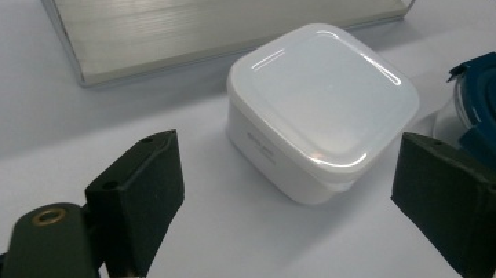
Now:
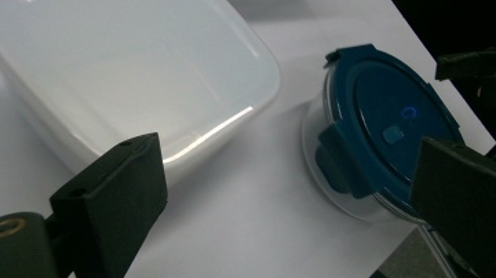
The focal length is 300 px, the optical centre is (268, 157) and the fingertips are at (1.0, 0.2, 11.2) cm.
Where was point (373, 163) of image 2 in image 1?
out of view
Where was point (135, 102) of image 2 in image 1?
[320, 124]
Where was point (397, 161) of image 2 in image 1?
out of view
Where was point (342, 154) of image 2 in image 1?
[486, 153]
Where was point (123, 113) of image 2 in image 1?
[314, 132]
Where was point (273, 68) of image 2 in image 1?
[412, 89]
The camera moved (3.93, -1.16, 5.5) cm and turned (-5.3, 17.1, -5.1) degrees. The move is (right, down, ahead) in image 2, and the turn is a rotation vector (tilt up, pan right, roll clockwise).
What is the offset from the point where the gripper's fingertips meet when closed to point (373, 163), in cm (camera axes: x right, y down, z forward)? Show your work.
Match in image 1: out of view, so can't triangulate
Depth ~ 18.8 cm
Right of the camera = (x - centre x) * depth / focal length = (373 - 268) * 18.8 / 300 = 6.6 cm
Down from the camera = (y - centre y) * depth / focal length = (163 - 157) * 18.8 / 300 = 0.4 cm
From the fingertips = (right, down, depth) - fingertips = (6.6, 0.4, 18.8) - (1.0, 0.2, 11.2) = (5.6, 0.2, 7.6) cm
Between the fingers? no
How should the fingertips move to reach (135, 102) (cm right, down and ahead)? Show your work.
Match in image 1: (320, 124)
Lens distortion: small
Corrected for the turn = (320, 124) rotated by (5.3, -17.1, 5.1) degrees = (234, 97)
Disparity in x = 234 - 135 = 99 px
Pixels from centre = 234 - 268 = -34 px
Depth = (focal length * move right - pixels from centre * move ahead) / disparity = (300 * 3.93 - (-34) * 5.5) / 99 = (1179 - (-187)) / 99 = 1366 / 99 = 13.8 cm
Right of the camera = (x - centre x) * depth / focal length = (135 - 268) * 13.8 / 300 = -6.1 cm
Down from the camera = (y - centre y) * depth / focal length = (102 - 157) * 13.8 / 300 = -2.5 cm
From the fingertips = (right, down, depth) - fingertips = (-6.1, -2.5, 13.8) - (1.0, 0.2, 11.2) = (-7.1, -2.7, 2.6) cm
Between the fingers? no
